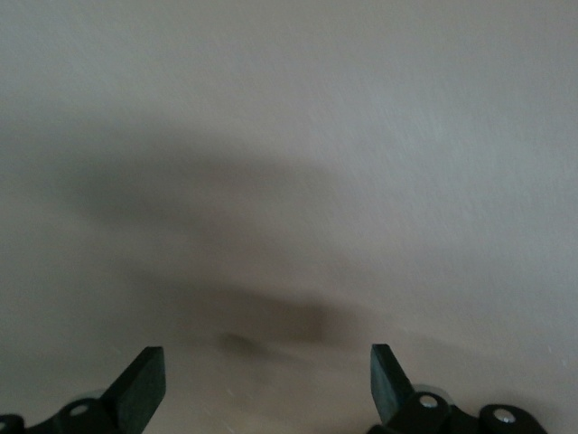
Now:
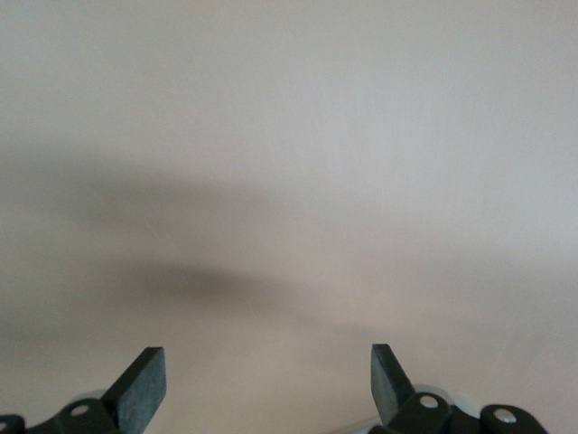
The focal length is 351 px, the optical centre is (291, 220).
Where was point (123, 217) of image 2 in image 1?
[188, 400]
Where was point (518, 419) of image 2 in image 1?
on the gripper
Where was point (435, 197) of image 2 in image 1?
out of view
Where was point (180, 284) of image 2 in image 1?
out of view
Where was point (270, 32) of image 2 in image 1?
[407, 173]
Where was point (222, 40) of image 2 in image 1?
[339, 184]
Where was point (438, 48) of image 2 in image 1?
out of view
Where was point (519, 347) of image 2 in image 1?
out of view
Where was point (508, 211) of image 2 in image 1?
out of view
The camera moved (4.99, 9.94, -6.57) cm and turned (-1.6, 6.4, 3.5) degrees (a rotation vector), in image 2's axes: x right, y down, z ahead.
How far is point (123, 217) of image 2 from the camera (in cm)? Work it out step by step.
In image 1: (188, 400)
Lens distortion: small
Corrected for the turn = (188, 400) rotated by (1.6, -6.4, -3.5) degrees = (157, 402)
Parallax in y = 402 − 217 = 185 px
Pixels from centre = 402 − 220 = 182 px
Depth = (focal length × move down − pixels from centre × move ahead) ÷ parallax = (351 × 9.94 − 182 × (-6.57)) ÷ 185 = (3488.94 − (-1195.74)) ÷ 185 = 4684.68 ÷ 185 = 25.3 cm
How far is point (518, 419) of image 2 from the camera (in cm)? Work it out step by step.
In image 1: it moves with the camera, so can't triangulate
Depth ≈ 9.3 cm
